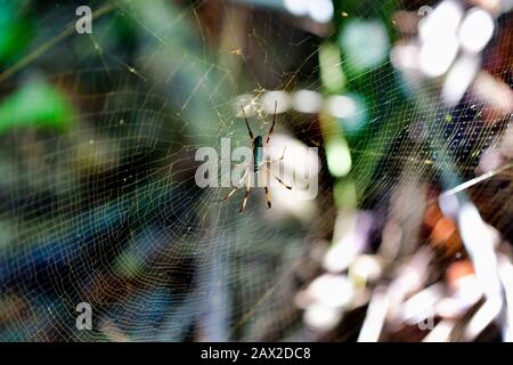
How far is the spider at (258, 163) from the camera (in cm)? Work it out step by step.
Endpoints: (275, 102), (240, 212)
Physical size ≈ 7.5 cm
Apparent size = √((275 - 240)² + (212 - 102)²) = 115 px
Focal length ≈ 1590 px
Depth = focal length × physical size / apparent size = 1590 × 7.5 / 115 = 103.7 cm
